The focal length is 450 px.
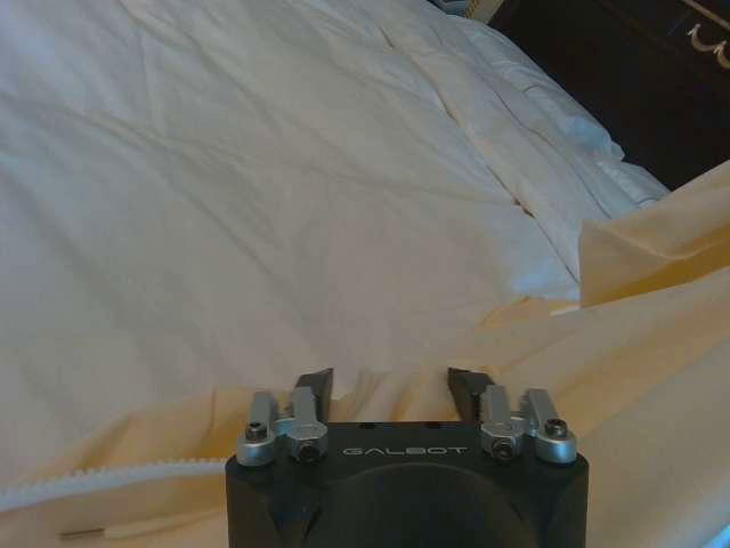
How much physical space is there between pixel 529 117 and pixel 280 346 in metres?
0.97

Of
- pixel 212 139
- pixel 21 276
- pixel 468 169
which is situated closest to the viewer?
pixel 21 276

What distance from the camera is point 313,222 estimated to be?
0.45m

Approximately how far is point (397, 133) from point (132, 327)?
54.4 centimetres

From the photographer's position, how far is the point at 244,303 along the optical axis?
336mm

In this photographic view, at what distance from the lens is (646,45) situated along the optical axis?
160.6 cm

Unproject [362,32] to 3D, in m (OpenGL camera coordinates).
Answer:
(-0.012, 0.557, -1.004)

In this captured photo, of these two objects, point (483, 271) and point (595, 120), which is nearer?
point (483, 271)

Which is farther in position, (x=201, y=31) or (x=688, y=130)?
(x=688, y=130)

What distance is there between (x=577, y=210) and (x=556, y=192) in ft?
0.17

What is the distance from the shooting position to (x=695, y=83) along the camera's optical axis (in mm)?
1497

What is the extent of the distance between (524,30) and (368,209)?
190.5 centimetres

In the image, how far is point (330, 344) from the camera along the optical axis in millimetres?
356

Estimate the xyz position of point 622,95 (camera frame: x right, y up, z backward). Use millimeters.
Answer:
(955, 694, -1670)

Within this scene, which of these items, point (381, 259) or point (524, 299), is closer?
point (381, 259)

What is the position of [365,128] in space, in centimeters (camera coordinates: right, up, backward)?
(-0.3, 22.5, -66.4)

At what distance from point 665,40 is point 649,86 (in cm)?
15.1

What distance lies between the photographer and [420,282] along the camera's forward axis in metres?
0.48

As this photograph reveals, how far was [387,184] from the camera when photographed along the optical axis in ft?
1.93

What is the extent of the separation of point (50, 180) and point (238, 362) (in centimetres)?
17.9

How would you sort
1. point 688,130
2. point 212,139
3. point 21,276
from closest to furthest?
point 21,276, point 212,139, point 688,130

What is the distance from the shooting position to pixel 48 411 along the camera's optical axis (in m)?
0.22

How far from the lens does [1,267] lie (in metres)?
0.25
